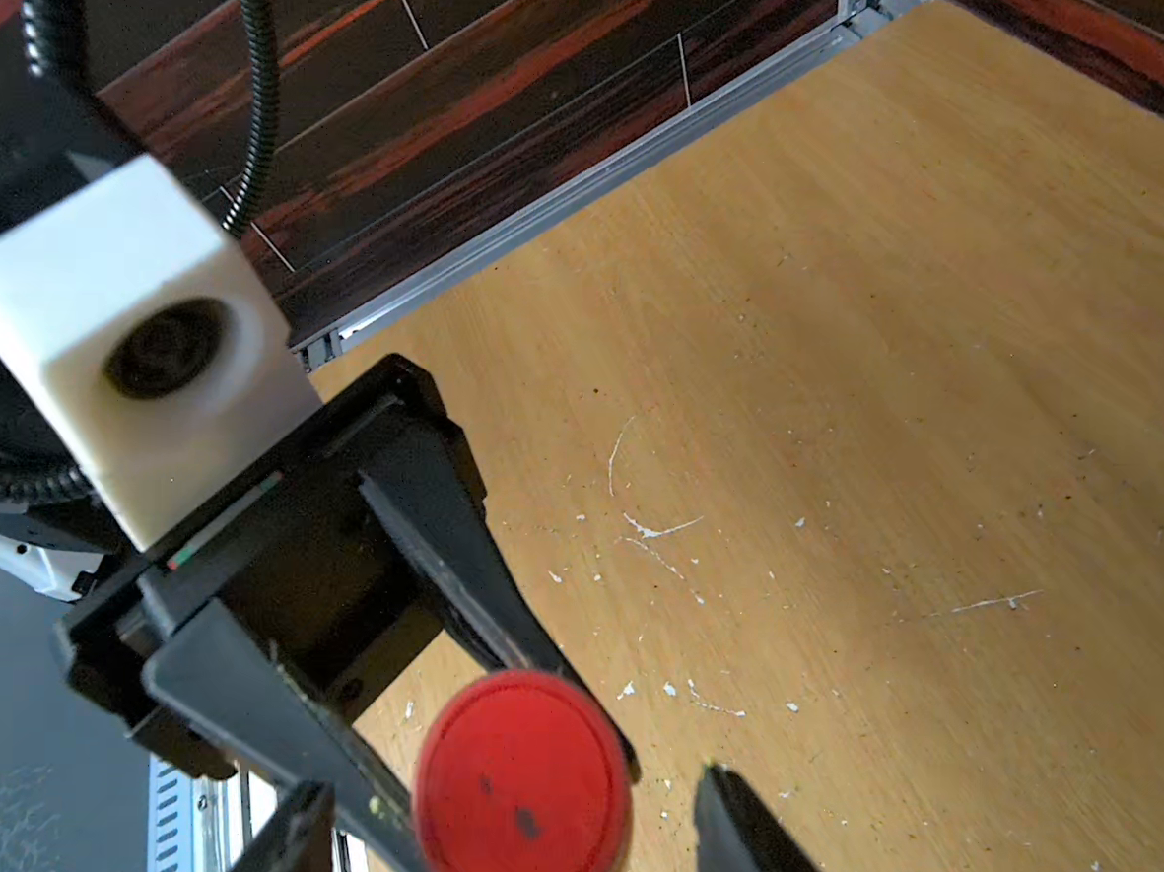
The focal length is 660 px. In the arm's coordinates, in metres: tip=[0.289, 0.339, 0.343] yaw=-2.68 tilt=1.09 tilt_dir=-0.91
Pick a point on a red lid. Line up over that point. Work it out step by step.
Red lid: at (521, 787)
Going straight down, the gripper lands at: (512, 815)
Gap right in the image ~ 0.001 m
Gap up in the image ~ 0.004 m
Image right, in the arm's axes = (cos(yaw), sin(yaw)) = (cos(-2.68), sin(-2.68)) = (-0.895, -0.445)
Image up, in the arm's axes = (-sin(yaw), cos(yaw)) = (0.445, -0.895)
Move = gap right * image right + gap up * image up = 0.001 * (-0.895, -0.445) + 0.004 * (0.445, -0.895) = (0.001, -0.004) m
New position = tip + move = (0.289, 0.339) + (0.001, -0.004) = (0.290, 0.335) m
Length of the move = sqrt(0.001**2 + (-0.004)**2) = 0.004 m
Lined up before moving (within 0.02 m)? 0.004 < 0.02, so yes
